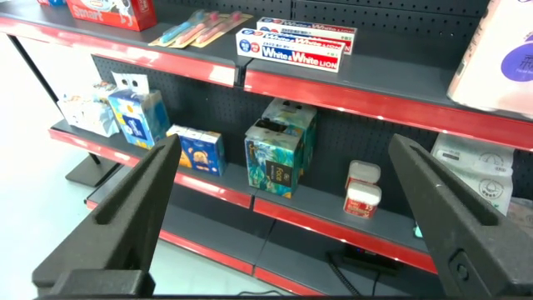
The teal carton at [275, 147] measures 5.8 inches across.
The teal carton at [275, 147] is at a depth of 25.8 inches.
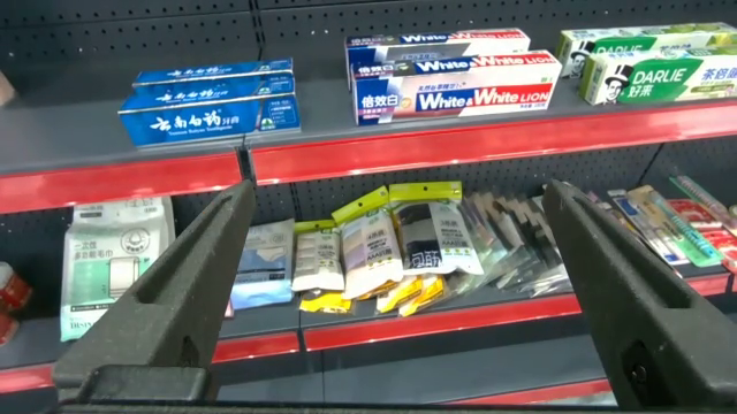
The blue box at [232, 107] measures 2.5 inches across.
The blue box at [232, 107] is at a depth of 15.7 inches.
